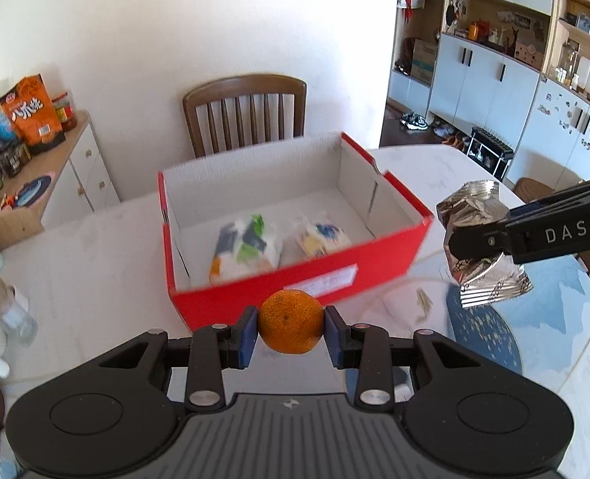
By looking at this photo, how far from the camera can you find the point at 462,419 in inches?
1.75

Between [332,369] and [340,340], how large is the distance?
0.695ft

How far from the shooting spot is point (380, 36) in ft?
2.762

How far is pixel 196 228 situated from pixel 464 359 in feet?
1.346

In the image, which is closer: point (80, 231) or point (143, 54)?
point (80, 231)

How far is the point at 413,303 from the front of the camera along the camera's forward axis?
1.110 feet

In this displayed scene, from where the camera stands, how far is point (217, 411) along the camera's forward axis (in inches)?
2.13

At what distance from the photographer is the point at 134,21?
60.9 centimetres

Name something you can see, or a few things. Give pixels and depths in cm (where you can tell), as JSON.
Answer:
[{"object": "orange snack bag", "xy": [31, 108]}, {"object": "red box", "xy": [293, 282]}, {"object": "tabletop", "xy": [79, 248], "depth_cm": 39.4}]

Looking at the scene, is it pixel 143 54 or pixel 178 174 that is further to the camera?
pixel 143 54

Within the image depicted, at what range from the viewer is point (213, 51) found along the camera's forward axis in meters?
0.782

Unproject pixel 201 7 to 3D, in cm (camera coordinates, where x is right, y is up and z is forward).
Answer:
(-29.7, 74.1, 65.6)

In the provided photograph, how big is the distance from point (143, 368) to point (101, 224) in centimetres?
48.5

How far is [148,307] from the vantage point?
0.327m

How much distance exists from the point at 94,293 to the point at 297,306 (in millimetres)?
362

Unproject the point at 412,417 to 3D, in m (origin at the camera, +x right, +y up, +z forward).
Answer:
(0.025, -0.038, 0.049)

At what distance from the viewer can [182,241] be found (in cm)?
40.5
